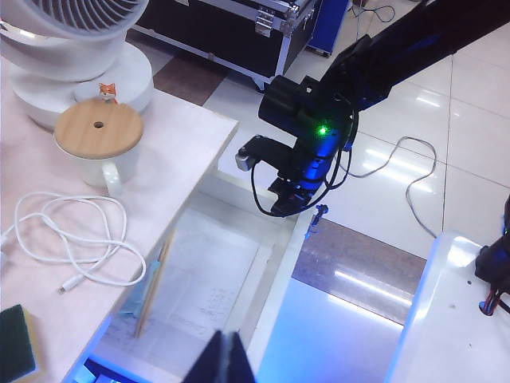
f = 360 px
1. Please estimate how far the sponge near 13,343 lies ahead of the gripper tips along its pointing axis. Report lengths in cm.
16.5 cm
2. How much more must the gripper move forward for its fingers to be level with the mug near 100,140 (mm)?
357 mm
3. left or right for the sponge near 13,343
left
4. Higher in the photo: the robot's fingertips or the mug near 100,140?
the mug near 100,140
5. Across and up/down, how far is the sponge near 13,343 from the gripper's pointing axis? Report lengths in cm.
22.9 cm left; 21.4 cm down
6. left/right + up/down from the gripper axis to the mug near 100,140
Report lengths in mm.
193 mm left; 82 mm down
